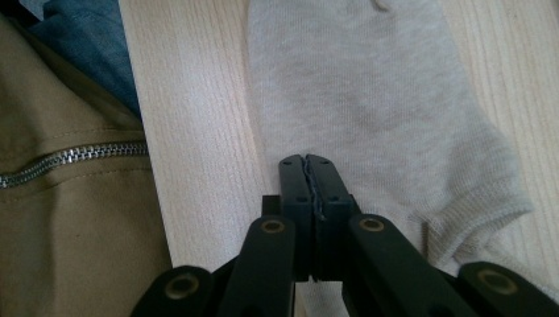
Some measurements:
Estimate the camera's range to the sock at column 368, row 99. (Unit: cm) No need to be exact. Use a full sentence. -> The depth of the sock at column 368, row 99 is 11 cm.
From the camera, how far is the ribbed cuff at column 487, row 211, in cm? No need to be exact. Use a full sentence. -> Measured from the camera, the ribbed cuff at column 487, row 211 is 10 cm away.
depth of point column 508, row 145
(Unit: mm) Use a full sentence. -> Point column 508, row 145 has a depth from the camera of 108 mm.
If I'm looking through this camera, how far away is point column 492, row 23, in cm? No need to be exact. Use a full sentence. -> Point column 492, row 23 lies at roughly 11 cm from the camera.
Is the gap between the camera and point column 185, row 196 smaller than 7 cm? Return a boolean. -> false
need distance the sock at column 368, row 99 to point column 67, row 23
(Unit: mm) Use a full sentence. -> Measured point to point, the sock at column 368, row 99 and point column 67, row 23 are 230 mm apart.
